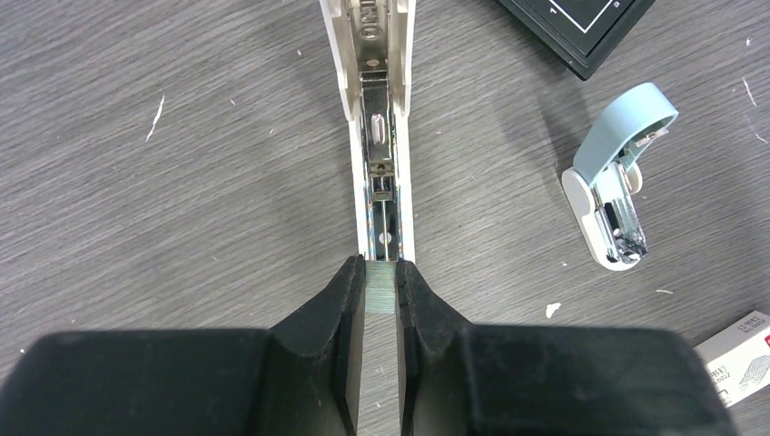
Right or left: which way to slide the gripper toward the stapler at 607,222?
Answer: Right.
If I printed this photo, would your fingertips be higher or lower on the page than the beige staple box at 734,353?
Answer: Higher.
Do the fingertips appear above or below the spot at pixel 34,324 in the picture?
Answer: Above.
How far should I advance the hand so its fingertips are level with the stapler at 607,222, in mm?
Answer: Approximately 45 millimetres.
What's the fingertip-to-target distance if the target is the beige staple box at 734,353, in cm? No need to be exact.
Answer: Approximately 21 centimetres.
